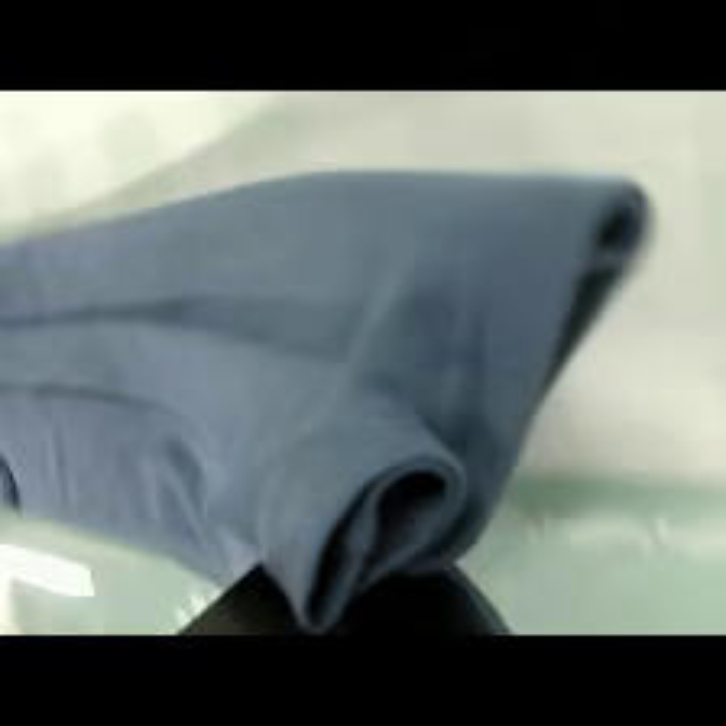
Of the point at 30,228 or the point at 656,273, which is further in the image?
the point at 30,228

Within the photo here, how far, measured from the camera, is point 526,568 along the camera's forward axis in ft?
0.835

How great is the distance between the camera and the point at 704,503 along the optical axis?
8.22 inches

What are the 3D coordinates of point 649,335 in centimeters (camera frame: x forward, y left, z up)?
(20.2, -9.1, 1.8)

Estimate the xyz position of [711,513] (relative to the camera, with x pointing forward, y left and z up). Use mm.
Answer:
(209, -111, -31)

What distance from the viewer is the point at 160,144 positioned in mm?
306

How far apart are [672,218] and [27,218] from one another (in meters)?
0.314

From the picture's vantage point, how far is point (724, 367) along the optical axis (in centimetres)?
19.2

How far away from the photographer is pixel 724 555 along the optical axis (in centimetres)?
21.1

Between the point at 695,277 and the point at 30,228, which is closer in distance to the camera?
the point at 695,277

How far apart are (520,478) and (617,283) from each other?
7.2 centimetres

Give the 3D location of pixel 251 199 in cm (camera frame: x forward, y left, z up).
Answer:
(28.1, 2.4, 7.7)

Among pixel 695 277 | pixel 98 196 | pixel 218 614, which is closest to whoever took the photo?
pixel 218 614

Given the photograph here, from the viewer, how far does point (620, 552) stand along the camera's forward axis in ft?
0.756

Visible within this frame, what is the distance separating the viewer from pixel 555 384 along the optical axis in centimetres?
22.5

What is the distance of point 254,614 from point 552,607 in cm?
15.2

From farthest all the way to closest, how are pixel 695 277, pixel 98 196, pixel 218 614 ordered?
pixel 98 196
pixel 695 277
pixel 218 614

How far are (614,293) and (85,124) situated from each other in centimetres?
24.5

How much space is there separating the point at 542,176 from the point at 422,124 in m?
0.041

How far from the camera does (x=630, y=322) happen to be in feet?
0.669

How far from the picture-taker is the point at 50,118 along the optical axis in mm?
350

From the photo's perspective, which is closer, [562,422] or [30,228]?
[562,422]
